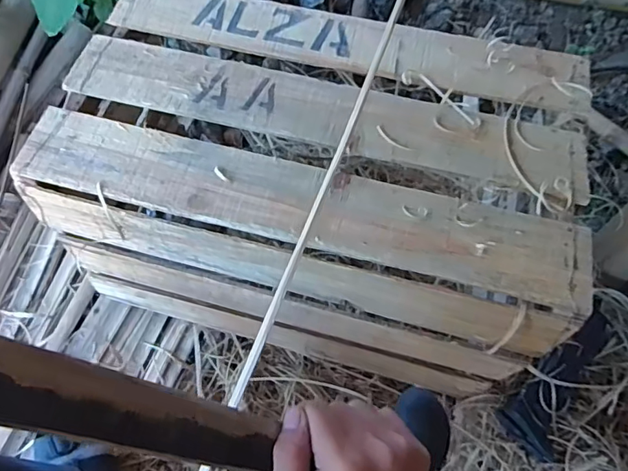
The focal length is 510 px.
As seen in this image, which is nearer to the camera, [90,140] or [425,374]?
[90,140]

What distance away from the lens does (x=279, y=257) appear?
526 mm

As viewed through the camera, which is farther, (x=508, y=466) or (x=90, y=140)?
(x=508, y=466)

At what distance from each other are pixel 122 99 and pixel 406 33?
1.190ft

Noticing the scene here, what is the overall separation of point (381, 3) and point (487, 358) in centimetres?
93.0

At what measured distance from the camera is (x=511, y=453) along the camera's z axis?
27.46 inches

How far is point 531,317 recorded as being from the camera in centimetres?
51.0

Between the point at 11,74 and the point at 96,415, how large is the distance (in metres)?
0.927

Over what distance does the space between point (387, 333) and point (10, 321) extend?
1.953 feet

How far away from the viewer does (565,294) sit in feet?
1.610

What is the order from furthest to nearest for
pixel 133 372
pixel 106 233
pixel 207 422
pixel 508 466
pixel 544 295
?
1. pixel 133 372
2. pixel 508 466
3. pixel 106 233
4. pixel 544 295
5. pixel 207 422

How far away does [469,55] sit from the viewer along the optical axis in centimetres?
63.4

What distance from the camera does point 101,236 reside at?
58.1cm

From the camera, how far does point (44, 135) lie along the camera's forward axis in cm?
53.1

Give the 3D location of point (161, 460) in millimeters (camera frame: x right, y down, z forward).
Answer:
(-222, 323, 722)

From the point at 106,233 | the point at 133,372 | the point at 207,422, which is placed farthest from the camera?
the point at 133,372

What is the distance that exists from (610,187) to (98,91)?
0.970m

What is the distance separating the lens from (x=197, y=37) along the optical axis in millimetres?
625

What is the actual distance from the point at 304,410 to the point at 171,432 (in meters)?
0.085

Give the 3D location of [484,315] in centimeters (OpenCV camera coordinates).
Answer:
(15.6, 7.4, 50.5)

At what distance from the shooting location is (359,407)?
0.359 metres

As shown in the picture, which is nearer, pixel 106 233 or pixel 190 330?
pixel 106 233

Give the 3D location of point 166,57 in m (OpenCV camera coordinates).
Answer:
(-0.183, -0.218, 0.598)
